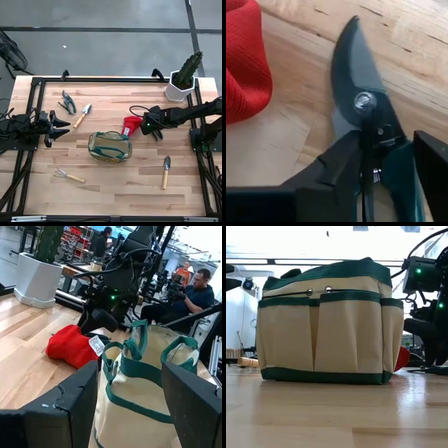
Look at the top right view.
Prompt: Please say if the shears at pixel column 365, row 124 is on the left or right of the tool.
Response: Left, judging by the image.

